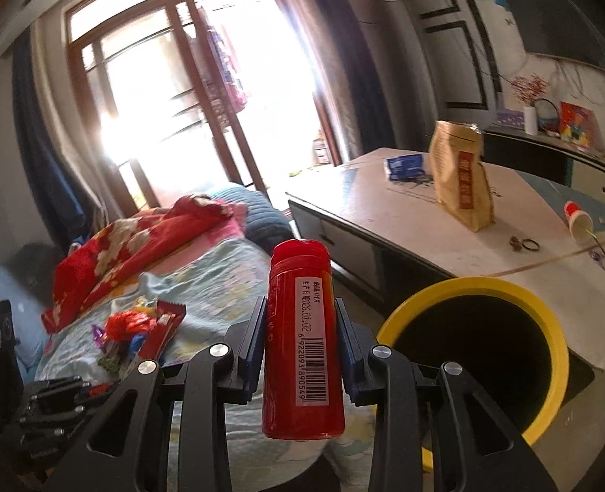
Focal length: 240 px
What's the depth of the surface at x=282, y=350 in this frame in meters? 0.09 m.
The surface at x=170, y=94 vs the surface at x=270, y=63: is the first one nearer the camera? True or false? True.
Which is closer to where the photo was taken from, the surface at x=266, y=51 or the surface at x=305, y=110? The surface at x=266, y=51.
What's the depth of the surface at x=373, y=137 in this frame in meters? 1.71 m.
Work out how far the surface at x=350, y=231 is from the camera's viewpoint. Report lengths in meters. 0.73 m.
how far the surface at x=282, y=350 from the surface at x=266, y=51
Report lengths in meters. 2.59 m.
